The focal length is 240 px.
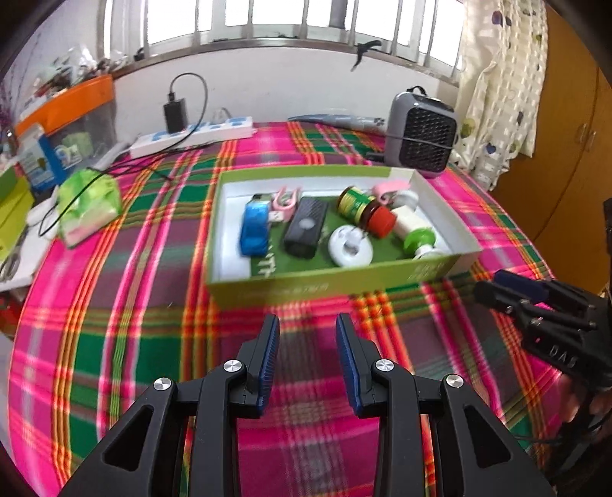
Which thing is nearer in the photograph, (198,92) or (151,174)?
(151,174)

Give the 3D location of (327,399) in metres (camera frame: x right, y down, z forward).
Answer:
(0.014, 0.086, 0.127)

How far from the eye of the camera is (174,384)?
64mm

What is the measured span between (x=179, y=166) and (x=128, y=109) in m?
0.402

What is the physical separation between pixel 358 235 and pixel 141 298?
7.46 inches

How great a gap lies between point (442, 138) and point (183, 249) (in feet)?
1.210

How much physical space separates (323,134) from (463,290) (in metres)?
0.387

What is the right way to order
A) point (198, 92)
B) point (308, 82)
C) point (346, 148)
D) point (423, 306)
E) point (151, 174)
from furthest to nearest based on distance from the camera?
point (308, 82) > point (198, 92) > point (346, 148) > point (151, 174) > point (423, 306)

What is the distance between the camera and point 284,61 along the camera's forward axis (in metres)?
0.447

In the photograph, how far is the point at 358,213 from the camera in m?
0.214

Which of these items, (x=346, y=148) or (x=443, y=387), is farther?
(x=346, y=148)

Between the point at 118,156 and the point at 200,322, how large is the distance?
0.472 metres

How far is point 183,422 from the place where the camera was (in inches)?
2.42

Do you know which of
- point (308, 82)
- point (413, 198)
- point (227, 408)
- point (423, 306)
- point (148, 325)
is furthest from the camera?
point (308, 82)

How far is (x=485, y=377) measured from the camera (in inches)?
5.18

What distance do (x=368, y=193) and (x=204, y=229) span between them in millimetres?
194

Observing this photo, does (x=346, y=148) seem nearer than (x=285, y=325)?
No

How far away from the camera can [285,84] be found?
49.8 cm

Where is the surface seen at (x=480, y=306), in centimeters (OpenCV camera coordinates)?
(16.8, 4.4, 17.8)

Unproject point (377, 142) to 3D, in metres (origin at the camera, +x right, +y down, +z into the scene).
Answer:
(0.148, -0.240, 0.423)

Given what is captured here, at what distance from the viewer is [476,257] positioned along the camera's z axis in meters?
0.186

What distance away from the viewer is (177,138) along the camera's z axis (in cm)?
34.8

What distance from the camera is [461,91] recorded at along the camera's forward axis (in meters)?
0.451
